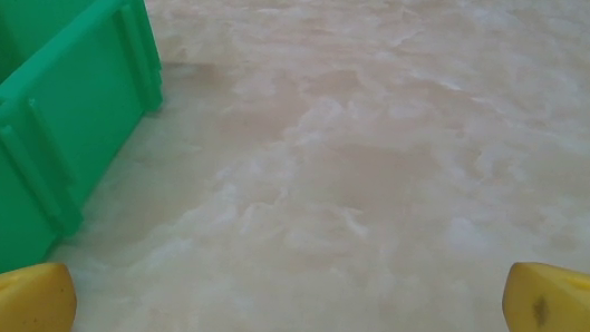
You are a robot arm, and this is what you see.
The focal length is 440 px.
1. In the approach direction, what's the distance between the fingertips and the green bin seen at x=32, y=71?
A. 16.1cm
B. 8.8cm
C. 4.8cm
B. 8.8cm
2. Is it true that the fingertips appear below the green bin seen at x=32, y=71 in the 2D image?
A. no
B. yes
B. yes
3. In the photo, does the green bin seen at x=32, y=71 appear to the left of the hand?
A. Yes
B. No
A. Yes
